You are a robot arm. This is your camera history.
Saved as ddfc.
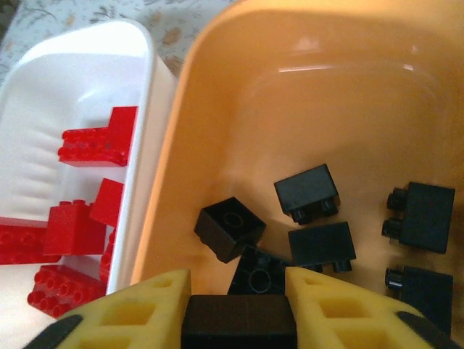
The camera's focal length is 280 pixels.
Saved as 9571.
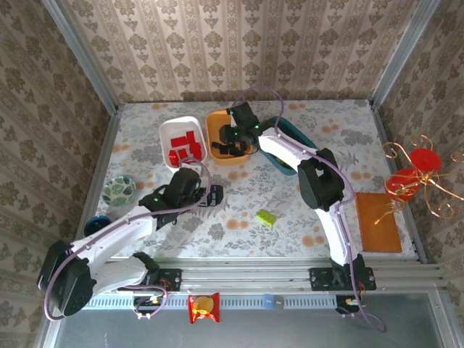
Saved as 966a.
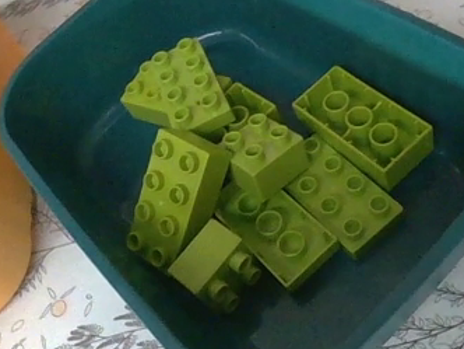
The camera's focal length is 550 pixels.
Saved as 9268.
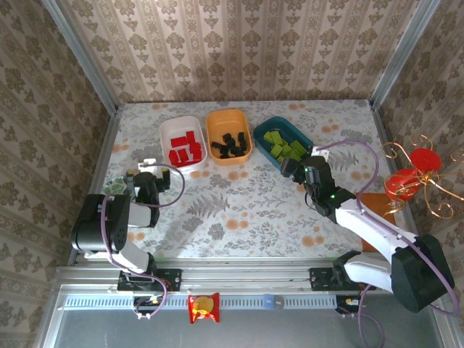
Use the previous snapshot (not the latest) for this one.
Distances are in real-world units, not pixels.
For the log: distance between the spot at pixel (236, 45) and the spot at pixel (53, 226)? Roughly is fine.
Approx. 157 millimetres

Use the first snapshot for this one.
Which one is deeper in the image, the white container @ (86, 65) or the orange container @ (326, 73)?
The white container

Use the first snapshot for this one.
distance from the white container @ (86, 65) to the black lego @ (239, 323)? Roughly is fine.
Approx. 265 millimetres

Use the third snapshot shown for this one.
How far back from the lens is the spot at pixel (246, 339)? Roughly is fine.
Approx. 245 millimetres

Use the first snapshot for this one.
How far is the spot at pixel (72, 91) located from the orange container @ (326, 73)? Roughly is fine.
Approx. 241 millimetres

